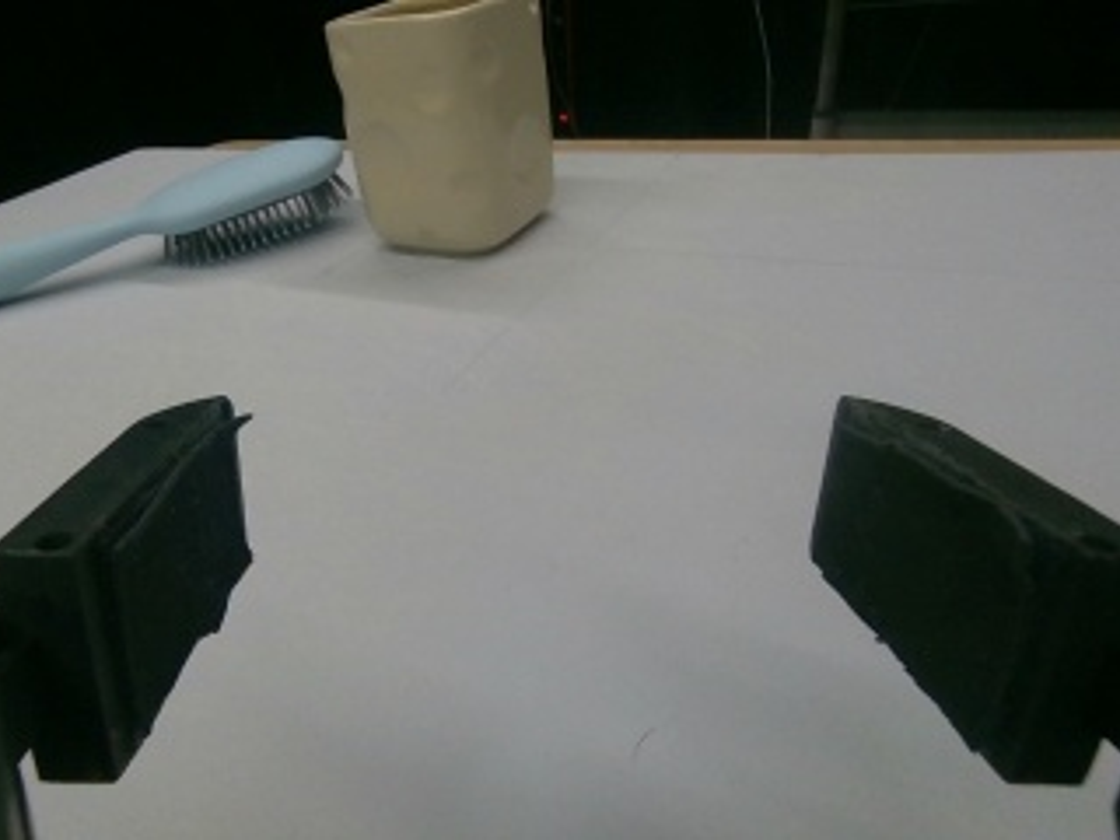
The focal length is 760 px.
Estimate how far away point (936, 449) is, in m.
0.082
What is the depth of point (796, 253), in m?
0.321
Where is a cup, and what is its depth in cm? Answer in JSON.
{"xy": [435, 61], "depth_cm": 31.5}
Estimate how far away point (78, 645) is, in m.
0.066
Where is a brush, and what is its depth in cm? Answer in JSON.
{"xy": [260, 197], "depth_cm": 40.1}
